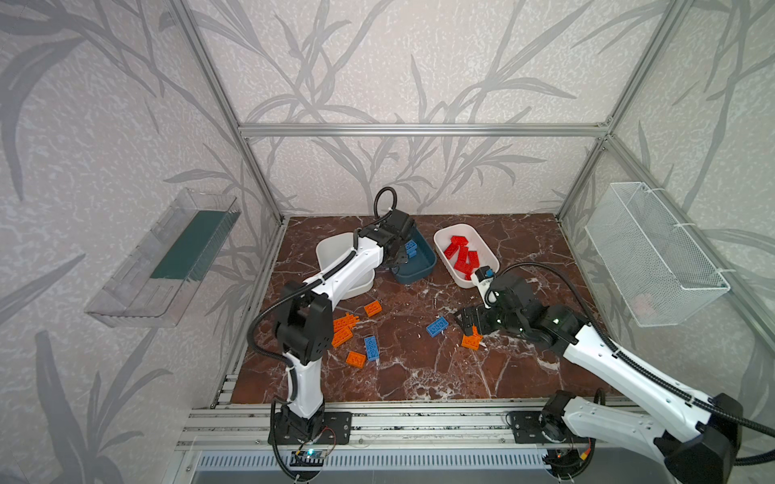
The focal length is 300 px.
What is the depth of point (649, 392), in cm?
42.9
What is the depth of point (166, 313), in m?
0.546
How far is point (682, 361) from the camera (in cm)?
73.8
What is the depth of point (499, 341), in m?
0.901
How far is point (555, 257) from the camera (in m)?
1.105
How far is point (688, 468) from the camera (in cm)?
41.5
